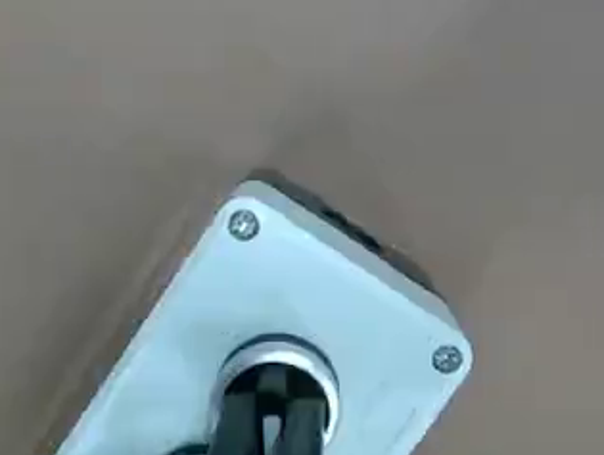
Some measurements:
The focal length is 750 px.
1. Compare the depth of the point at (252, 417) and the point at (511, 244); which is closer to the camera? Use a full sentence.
The nearer to the camera, of the point at (252, 417) and the point at (511, 244), is the point at (252, 417).
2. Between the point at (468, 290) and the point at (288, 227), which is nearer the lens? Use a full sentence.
Of the point at (288, 227) and the point at (468, 290), nearest the camera position is the point at (288, 227).
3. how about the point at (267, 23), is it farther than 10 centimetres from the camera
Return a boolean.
True
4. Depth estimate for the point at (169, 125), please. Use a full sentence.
The distance from the camera to the point at (169, 125) is 23.0 centimetres.
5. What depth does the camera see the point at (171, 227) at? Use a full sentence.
Seen from the camera, the point at (171, 227) lies at a depth of 23.6 centimetres.
